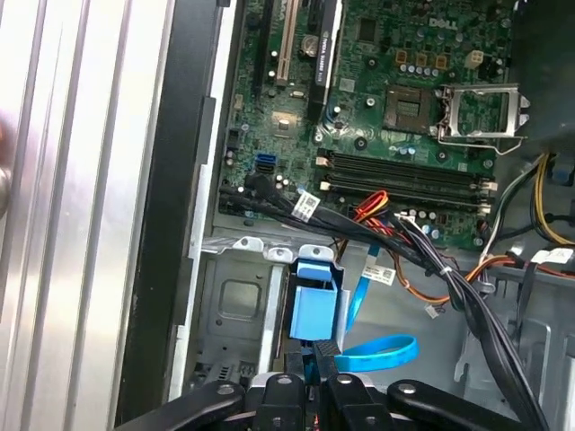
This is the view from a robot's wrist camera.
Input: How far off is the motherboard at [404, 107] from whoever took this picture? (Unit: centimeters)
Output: 32.2 cm
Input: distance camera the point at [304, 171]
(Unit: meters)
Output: 0.320 m
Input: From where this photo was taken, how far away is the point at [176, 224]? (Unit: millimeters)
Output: 161 mm
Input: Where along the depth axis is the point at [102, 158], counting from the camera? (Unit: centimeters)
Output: 33.6 cm
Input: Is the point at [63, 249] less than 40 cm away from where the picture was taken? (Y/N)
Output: Y
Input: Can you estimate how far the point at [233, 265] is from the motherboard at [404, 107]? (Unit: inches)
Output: 8.4 in
